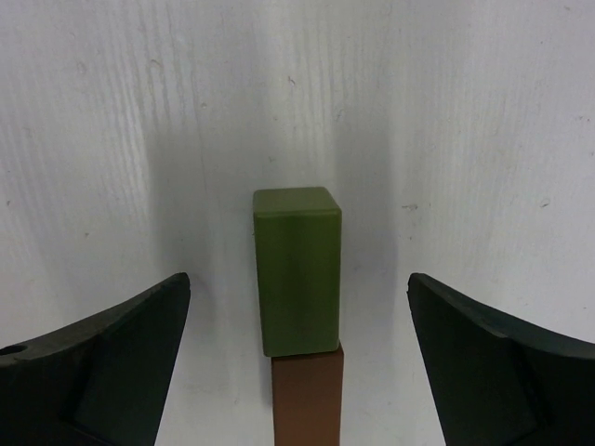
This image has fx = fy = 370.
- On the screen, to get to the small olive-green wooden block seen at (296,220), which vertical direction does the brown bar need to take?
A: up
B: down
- A
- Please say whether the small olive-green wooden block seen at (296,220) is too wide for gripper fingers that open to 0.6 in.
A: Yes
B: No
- A
